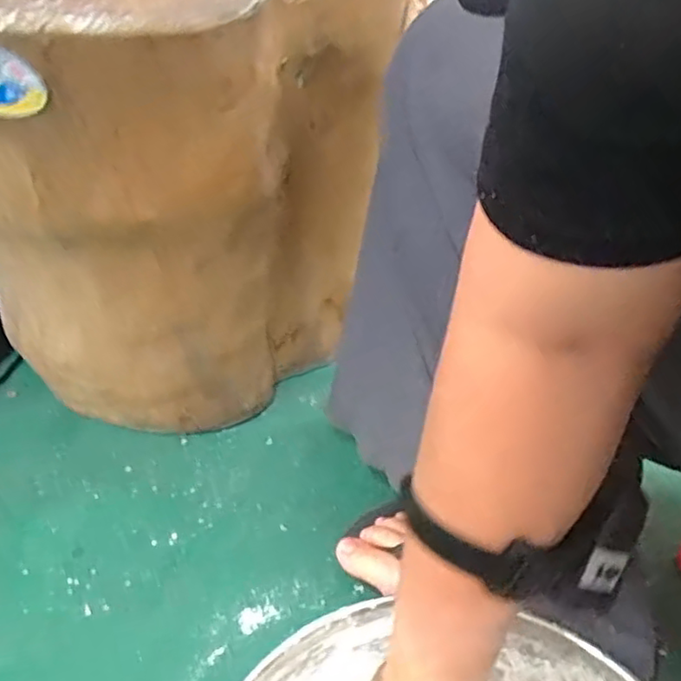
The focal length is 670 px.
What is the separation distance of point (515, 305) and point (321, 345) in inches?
17.13

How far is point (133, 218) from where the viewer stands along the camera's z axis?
18.31 inches

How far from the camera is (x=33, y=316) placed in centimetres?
54.7

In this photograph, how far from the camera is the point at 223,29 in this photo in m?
0.39

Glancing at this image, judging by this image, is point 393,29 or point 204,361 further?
point 204,361

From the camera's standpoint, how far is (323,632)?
423 mm

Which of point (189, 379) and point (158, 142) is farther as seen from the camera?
point (189, 379)

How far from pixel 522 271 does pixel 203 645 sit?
1.302 feet

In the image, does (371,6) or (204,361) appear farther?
(204,361)

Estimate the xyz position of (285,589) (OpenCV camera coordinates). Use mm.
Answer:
(-44, 201, 527)

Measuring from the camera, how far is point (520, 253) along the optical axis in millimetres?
236

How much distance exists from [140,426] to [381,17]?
1.309ft

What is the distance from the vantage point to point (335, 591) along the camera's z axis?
1.733ft

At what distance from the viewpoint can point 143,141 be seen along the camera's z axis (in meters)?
0.43

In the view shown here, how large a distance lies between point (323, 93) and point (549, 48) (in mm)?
296

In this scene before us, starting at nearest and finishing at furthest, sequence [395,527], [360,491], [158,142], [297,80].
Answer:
[158,142], [297,80], [395,527], [360,491]

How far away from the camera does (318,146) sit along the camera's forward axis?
533 mm

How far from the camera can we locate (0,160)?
428mm

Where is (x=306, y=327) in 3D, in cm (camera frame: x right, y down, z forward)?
(-3.3, -1.3, 64.3)

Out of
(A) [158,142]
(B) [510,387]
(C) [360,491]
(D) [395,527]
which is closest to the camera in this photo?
(B) [510,387]

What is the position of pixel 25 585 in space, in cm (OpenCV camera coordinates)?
(-25.1, 19.5, 51.4)

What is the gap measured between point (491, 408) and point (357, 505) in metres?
0.34

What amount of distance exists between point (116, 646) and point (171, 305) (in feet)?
0.86
